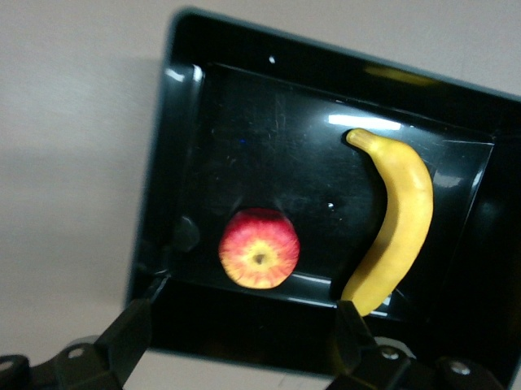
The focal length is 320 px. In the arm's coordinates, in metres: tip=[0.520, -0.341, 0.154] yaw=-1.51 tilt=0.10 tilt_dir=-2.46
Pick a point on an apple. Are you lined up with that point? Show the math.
Apple: at (259, 245)
Spot straight below the gripper: (243, 252)
Gap right in the picture ~ 0.013 m
Gap up in the picture ~ 0.005 m
Picture right, in the arm's axes = (cos(yaw), sin(yaw)) = (cos(-1.51), sin(-1.51)) = (0.061, -0.998)
Picture up, in the arm's axes = (-sin(yaw), cos(yaw)) = (0.998, 0.061)
Move = gap right * picture right + gap up * picture up = 0.013 * (0.061, -0.998) + 0.005 * (0.998, 0.061) = (0.006, -0.013) m
Goal = tip + move = (0.520, -0.341) + (0.006, -0.013) = (0.526, -0.354) m
Distance to move = sqrt(0.006**2 + (-0.013)**2) = 0.014 m
Lined up (within 0.02 m)? 0.014 < 0.02, so yes
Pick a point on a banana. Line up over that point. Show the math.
Banana: at (391, 255)
Spot straight below the gripper: (243, 252)
Gap right in the picture ~ 0.138 m
Gap up in the picture ~ -0.016 m
Picture right, in the arm's axes = (cos(yaw), sin(yaw)) = (cos(-1.51), sin(-1.51)) = (0.061, -0.998)
Picture up, in the arm's axes = (-sin(yaw), cos(yaw)) = (0.998, 0.061)
Move = gap right * picture right + gap up * picture up = 0.138 * (0.061, -0.998) + (-0.016) * (0.998, 0.061) = (-0.008, -0.139) m
Goal = tip + move = (0.520, -0.341) + (-0.008, -0.139) = (0.512, -0.480) m
Distance to move = sqrt((-0.008)**2 + (-0.139)**2) = 0.139 m
Lined up already (within 0.02 m)? 0.139 >= 0.02, so no
